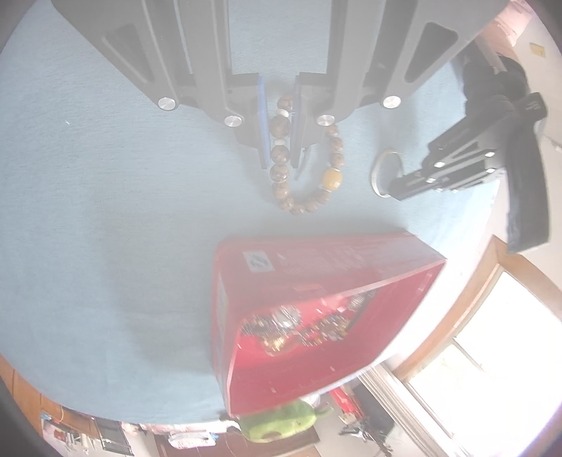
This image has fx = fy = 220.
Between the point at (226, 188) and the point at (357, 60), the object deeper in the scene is the point at (226, 188).
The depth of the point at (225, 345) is 118 millimeters.
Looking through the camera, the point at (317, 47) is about 113 millimeters away.
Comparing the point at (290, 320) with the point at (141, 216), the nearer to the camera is the point at (141, 216).
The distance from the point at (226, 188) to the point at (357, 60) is 108 millimeters.
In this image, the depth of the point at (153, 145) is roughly 104 millimeters.
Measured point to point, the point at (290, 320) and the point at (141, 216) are 157 millimeters apart.
